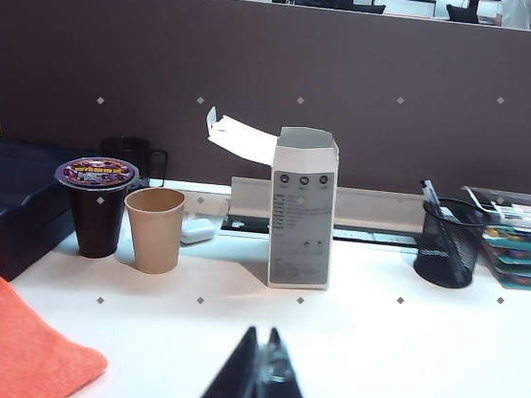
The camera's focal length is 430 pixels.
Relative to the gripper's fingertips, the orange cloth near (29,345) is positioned 25.5 cm left, 26.9 cm down and 21.4 cm forward.
